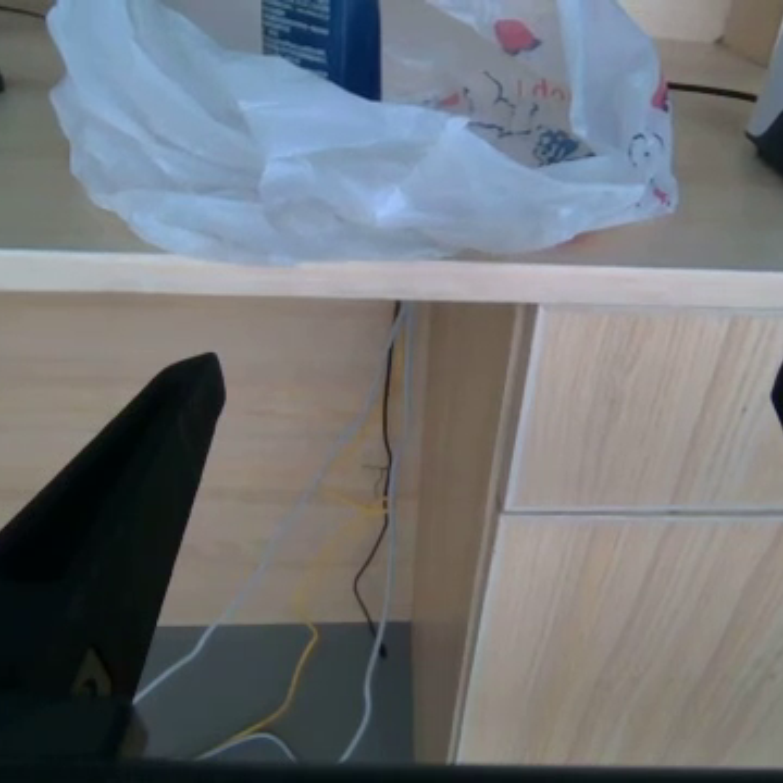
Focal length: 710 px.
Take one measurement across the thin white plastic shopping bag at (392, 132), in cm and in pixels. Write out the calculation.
Actual size ≈ 28.7 cm
Opposite edges: (64, 132), (673, 132)
Size in the image = 673 - 64 = 609 px
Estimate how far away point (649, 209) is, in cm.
32.1
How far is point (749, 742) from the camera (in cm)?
53.9
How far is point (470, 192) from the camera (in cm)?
22.4
